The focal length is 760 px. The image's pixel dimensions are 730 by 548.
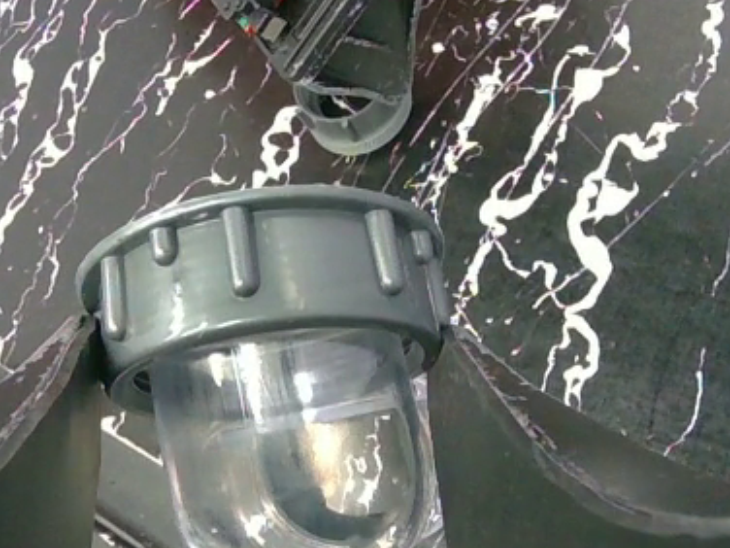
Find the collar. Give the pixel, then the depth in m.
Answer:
(354,119), 0.372 m

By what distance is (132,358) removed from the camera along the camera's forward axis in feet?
0.378

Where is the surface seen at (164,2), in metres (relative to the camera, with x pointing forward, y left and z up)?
(0.478, 0.131, 0.177)

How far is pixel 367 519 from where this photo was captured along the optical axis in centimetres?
11.9

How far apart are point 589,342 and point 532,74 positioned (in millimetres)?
138

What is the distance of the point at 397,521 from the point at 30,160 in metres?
0.426

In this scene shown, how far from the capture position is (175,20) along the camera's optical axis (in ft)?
1.543

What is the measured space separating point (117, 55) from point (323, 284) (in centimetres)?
42.0

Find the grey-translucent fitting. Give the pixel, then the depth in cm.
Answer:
(270, 411), 11.3 cm

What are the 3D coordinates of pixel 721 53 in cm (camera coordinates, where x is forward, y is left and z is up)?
(36.1, -16.3, 10.1)

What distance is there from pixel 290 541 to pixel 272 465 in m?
0.012

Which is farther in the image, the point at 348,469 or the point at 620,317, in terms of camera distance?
the point at 620,317

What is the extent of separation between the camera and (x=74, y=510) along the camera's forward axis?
0.113 m

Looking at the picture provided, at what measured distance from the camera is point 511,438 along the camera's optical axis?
0.100 m

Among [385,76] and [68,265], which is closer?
[385,76]

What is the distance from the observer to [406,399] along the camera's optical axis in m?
0.127

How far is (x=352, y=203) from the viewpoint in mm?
118

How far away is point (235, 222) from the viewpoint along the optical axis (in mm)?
111

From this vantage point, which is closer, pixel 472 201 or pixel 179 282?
pixel 179 282
